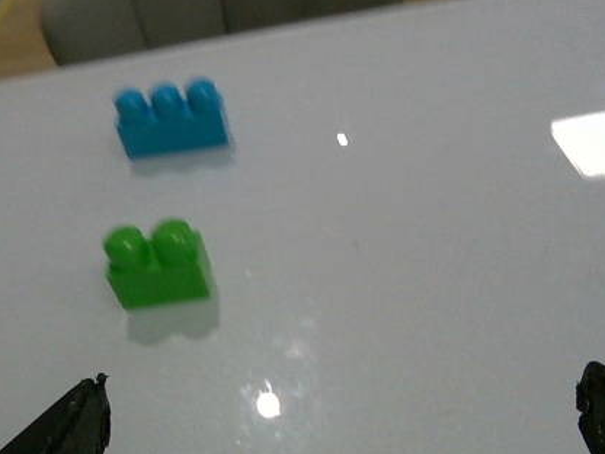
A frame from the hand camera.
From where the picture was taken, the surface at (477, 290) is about 40 cm away.
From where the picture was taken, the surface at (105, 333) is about 40 cm away.
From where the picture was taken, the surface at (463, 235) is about 44 cm away.
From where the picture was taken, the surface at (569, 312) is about 38 cm away.
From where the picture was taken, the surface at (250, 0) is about 85 cm away.
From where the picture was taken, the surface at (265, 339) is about 38 cm away.
